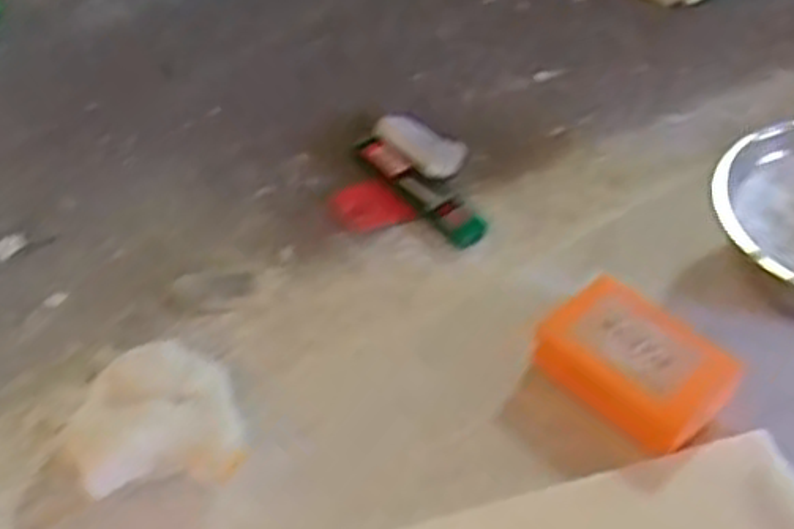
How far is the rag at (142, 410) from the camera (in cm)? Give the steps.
Opposite edges: (60, 435), (246, 435)
Actual size ≈ 9.8 cm
Size in pixels = 246 - 60 = 186 px
Focal length ≈ 1000 px
Distance = focal length · actual size / size in pixels = 1000 · 9.8 / 186 = 52.7 cm
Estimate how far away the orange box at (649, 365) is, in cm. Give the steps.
Opposite edges: (558, 306), (712, 421)
Actual size ≈ 10.2 cm
Size in pixels = √((712 - 558)² + (421 - 306)²) = 192 px
Distance = focal length · actual size / size in pixels = 1000 · 10.2 / 192 = 53.1 cm
